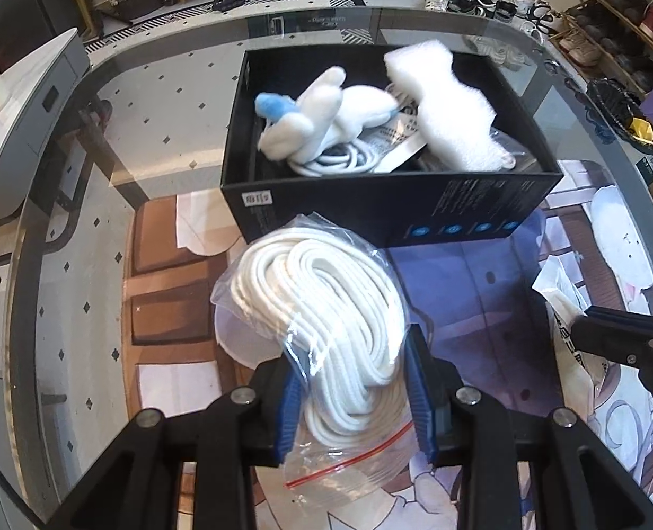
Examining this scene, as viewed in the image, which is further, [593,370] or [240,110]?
[240,110]

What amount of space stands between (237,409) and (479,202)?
0.15 metres

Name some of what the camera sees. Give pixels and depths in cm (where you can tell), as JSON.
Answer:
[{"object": "glass table", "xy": [68, 237]}, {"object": "white-and-blue plush toy", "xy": [323, 115], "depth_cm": 12.0}]

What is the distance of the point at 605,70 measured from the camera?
0.95 meters

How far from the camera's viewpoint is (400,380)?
4.25 inches

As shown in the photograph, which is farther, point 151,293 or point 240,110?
point 151,293

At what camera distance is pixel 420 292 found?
0.634 ft

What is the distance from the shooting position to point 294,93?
0.692 ft

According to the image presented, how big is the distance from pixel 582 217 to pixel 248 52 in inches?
11.54

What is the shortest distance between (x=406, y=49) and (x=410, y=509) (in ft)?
0.89

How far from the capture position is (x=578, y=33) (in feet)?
3.14

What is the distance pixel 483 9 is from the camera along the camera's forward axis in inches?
41.30

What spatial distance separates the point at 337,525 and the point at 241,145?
221 millimetres

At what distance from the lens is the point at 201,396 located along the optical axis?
170 millimetres

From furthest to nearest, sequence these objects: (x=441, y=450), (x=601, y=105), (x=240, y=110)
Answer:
(x=601, y=105)
(x=240, y=110)
(x=441, y=450)

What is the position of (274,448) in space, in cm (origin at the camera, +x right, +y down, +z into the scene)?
(-1.3, 4.4, 6.9)

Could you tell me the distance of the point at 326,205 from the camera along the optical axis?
0.15m

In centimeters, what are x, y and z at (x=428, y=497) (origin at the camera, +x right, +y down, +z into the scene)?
(5.5, 13.7, 14.7)
